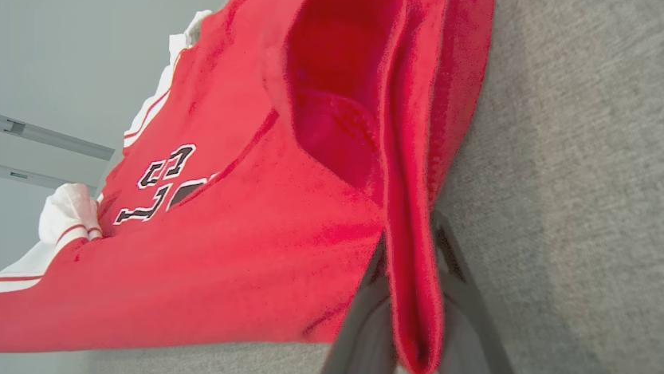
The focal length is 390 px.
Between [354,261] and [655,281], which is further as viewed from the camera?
[354,261]

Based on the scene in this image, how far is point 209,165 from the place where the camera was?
23.0cm

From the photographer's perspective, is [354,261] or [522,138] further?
[354,261]

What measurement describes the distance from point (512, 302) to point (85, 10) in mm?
871

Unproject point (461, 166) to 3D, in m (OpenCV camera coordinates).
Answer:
(0.036, -0.006, 0.106)

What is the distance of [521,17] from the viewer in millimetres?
100

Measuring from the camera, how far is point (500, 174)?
9.6cm

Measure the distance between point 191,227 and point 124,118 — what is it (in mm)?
905

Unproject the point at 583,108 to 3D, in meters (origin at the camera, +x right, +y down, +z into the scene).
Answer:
(0.058, -0.018, 0.083)

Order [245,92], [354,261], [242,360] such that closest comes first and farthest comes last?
[354,261] → [242,360] → [245,92]

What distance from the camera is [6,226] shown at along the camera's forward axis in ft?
3.068

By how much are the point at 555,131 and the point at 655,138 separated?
0.021m

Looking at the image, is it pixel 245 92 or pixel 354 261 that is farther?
pixel 245 92

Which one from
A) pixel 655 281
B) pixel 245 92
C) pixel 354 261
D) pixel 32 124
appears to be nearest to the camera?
pixel 655 281

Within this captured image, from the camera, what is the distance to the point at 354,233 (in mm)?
126

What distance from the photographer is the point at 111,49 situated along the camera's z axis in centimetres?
82.3

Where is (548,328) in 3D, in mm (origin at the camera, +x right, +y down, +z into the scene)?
(48, 32, 80)

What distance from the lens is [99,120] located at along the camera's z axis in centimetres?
101.7

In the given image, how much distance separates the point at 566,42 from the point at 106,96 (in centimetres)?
102.4

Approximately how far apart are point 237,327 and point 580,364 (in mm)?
128

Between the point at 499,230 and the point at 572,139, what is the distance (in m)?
0.028

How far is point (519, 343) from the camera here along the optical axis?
0.085 meters

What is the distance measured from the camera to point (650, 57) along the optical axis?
74 mm
